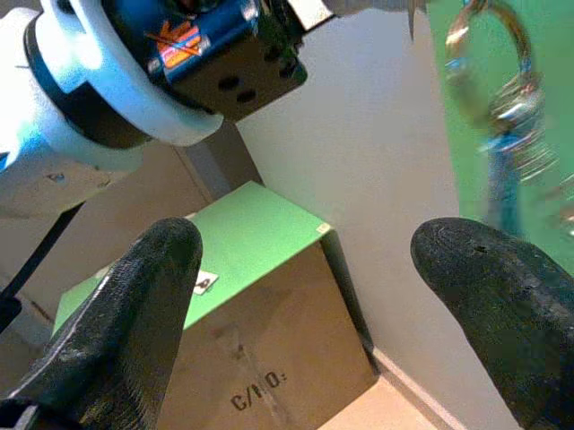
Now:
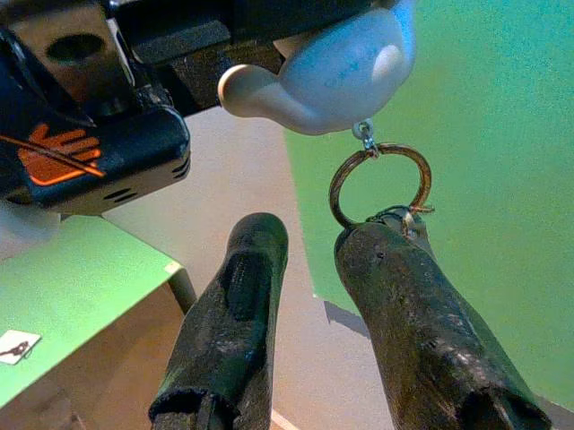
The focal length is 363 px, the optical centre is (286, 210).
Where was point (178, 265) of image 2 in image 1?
[329, 226]
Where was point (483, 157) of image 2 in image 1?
out of view
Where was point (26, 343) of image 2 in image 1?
[208, 280]
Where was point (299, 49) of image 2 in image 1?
out of view
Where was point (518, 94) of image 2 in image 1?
out of view
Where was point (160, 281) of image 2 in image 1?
[312, 239]
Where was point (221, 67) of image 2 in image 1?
out of view
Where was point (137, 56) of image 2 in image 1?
out of view
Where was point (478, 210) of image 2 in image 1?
out of view
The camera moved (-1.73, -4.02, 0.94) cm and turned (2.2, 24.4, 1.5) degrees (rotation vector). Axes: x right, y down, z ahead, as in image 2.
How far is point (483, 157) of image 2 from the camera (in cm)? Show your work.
Same point in image 1: out of view, so can't triangulate
Depth ≈ 20.2 cm
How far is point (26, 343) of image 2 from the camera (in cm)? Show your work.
Same point in image 1: (208, 280)
Lens distortion: small
Without the rotation = (208, 280) rotated by (-2.2, -24.4, -1.5) degrees = (18, 316)
Parallax in y = 316 − 343 = -27 px
Pixels from centre = 316 − 210 = 106 px
Depth = (focal length × move down − pixels from centre × move ahead) ÷ parallax = (363 × (-4.02) − 106 × 0.94) ÷ (-27) = (-1459.26 − 99.64) ÷ (-27) = -1558.9 ÷ (-27) = 57.7 cm
